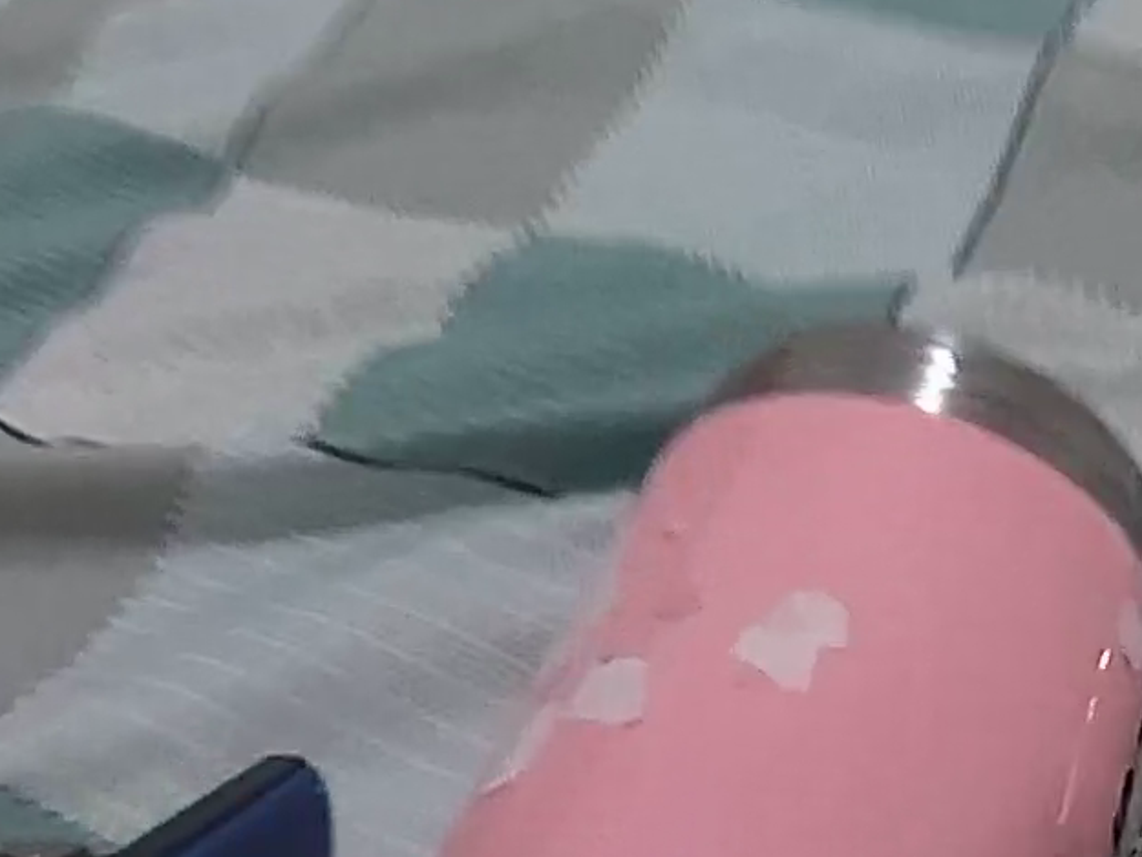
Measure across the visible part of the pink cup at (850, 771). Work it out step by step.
Actual size ≈ 7.3 cm
Edge pixels: (534, 690), (1114, 840)
Size in pixels = √((1114 − 534)² + (840 − 690)²) = 599 px
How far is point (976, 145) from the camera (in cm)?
33.6
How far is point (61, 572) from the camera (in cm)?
25.2
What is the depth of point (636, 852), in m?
0.14
